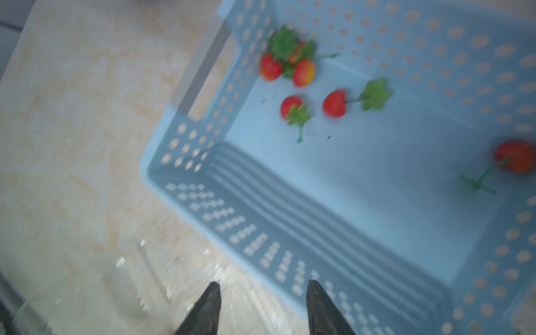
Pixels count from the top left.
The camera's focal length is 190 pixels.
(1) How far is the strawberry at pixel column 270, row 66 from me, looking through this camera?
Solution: Roughly 20.5 cm.
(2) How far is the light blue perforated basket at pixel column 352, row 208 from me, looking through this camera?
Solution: Roughly 19.2 cm.
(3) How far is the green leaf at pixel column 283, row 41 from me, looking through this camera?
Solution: Roughly 19.3 cm.
